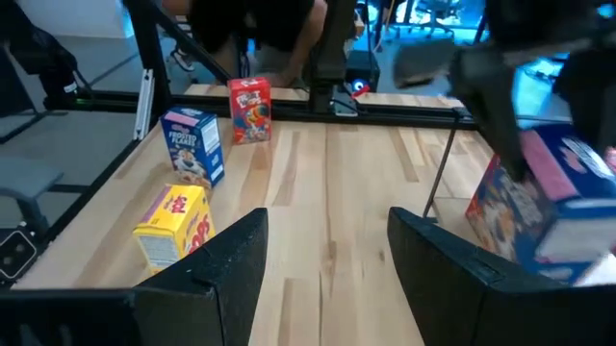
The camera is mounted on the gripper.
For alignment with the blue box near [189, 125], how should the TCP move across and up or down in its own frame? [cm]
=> Left: 18.3 centimetres and down: 4.2 centimetres
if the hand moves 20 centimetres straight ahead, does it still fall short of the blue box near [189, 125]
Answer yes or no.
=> Yes
